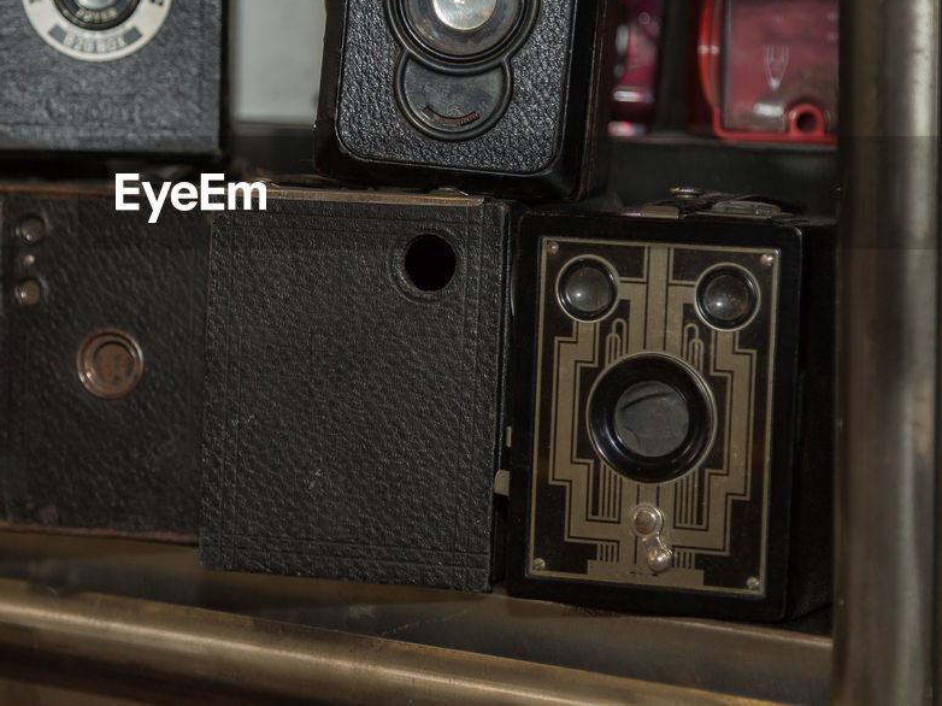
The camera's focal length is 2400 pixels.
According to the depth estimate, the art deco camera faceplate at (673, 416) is 66.6 cm from the camera.
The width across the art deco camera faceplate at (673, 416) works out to 8.6 cm.
